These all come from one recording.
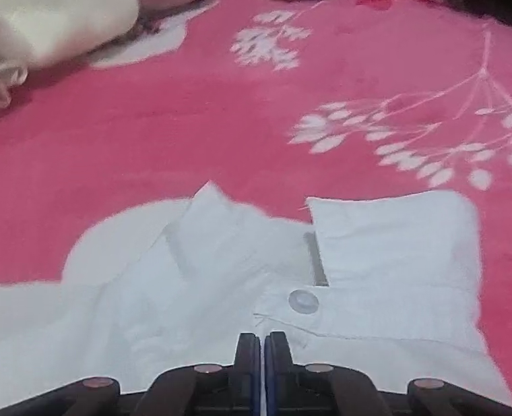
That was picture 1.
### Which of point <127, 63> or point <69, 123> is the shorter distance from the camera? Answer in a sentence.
It looks like point <69, 123> is nearer.

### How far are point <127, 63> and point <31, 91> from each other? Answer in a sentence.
I'd say 3.6 in.

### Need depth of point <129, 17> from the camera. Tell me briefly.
Depth: 17.5 in.

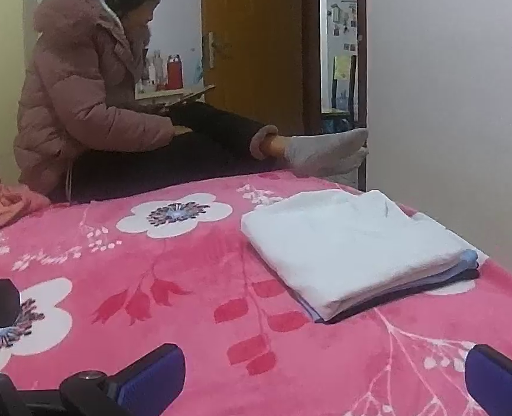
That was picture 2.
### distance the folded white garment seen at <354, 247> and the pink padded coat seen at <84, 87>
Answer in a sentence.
That's roughly 29.9 in.

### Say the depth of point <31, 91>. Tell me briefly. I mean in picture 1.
Close to 16.2 in.

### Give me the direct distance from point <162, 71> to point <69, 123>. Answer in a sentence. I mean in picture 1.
It's about 3.9 in.

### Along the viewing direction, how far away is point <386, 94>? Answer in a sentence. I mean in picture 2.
Point <386, 94> sits about 76.0 in away.

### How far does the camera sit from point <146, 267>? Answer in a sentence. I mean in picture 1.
It's roughly 9.4 in from the lens.

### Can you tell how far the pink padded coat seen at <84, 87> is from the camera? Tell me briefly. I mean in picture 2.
38.7 in or so.

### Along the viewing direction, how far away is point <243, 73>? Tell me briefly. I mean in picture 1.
Roughly 16.1 in.

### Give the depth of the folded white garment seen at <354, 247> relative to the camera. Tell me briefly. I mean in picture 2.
23.1 in from the camera.

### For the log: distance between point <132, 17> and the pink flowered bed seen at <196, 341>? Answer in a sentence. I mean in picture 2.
They're about 37.1 in apart.

